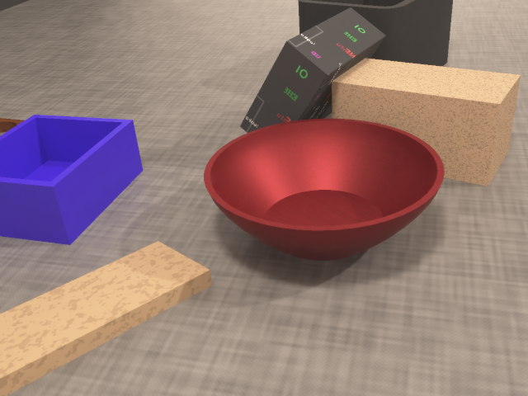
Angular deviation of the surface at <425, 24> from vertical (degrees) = 0
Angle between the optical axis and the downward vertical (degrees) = 60
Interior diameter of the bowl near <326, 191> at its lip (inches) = 4.7
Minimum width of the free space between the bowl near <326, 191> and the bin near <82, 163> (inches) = 3.0
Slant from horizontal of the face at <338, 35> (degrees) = 33
